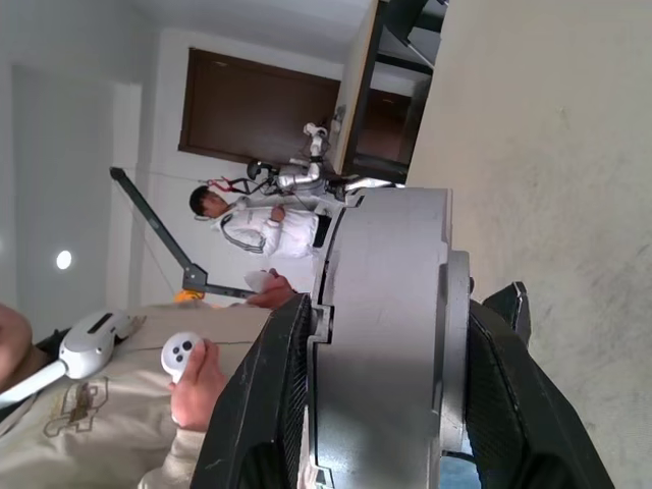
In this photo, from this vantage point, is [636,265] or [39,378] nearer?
[636,265]

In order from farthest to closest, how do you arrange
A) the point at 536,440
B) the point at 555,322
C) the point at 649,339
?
the point at 555,322 → the point at 649,339 → the point at 536,440

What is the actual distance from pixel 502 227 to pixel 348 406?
0.384 meters

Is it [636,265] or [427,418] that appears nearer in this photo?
[427,418]

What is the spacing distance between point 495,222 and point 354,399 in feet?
1.306

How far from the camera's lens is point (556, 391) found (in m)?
0.069

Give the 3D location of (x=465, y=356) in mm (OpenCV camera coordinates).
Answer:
(30, 23, 83)

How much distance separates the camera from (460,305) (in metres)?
0.085

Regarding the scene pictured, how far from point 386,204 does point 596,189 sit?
272 mm

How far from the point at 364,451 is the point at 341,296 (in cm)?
3.3

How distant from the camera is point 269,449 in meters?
0.063

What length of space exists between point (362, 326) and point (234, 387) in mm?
28

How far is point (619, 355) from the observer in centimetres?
25.1

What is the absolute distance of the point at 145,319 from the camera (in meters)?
0.776

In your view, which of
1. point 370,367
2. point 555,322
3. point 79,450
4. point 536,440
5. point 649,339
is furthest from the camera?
point 79,450

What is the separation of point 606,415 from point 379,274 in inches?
10.09

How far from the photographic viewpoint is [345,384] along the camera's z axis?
0.274 ft

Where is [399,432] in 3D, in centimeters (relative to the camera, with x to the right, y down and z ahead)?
(1.6, 3.9, 8.2)

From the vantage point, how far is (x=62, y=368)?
0.623 metres

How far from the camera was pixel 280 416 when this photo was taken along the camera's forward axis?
66 mm

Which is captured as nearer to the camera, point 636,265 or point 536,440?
point 536,440

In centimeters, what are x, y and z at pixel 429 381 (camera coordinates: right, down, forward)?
(2.2, 2.8, 8.0)

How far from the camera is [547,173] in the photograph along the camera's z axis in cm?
36.0
